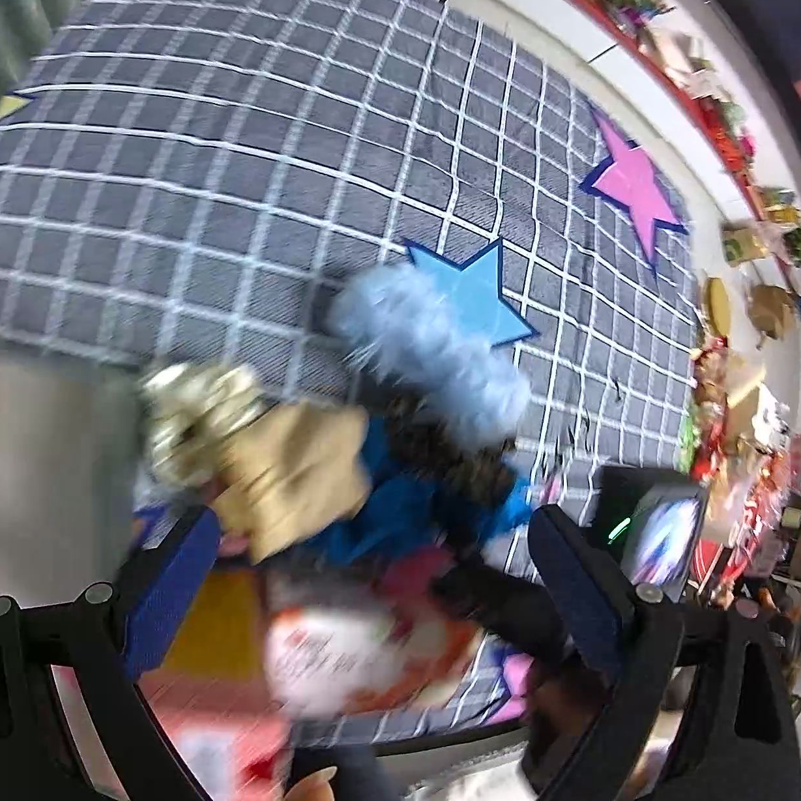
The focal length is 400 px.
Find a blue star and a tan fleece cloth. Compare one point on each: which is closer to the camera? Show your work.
Blue star: pixel (472, 284), depth ~ 29.7 cm
Tan fleece cloth: pixel (294, 476), depth ~ 19.2 cm
Compare the depths: 19.2 < 29.7
Closer to the camera: tan fleece cloth
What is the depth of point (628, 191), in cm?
36.2
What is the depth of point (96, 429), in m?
0.210
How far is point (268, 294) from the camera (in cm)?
24.7
